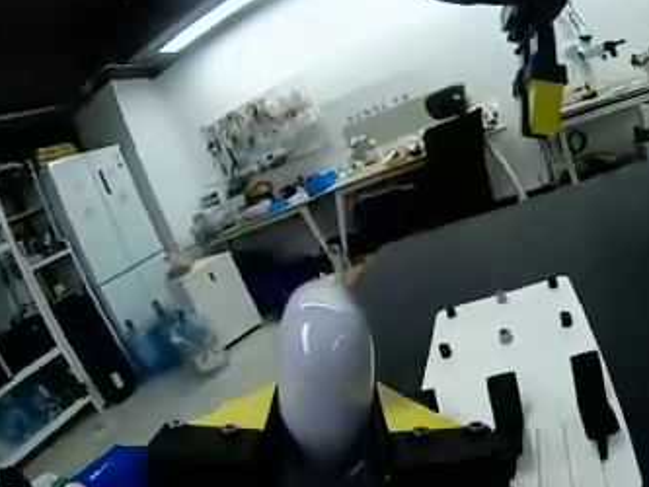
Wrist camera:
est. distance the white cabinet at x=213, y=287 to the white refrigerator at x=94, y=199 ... 1.321 metres.
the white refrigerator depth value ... 2.998 metres.
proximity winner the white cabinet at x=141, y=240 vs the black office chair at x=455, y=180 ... The black office chair.
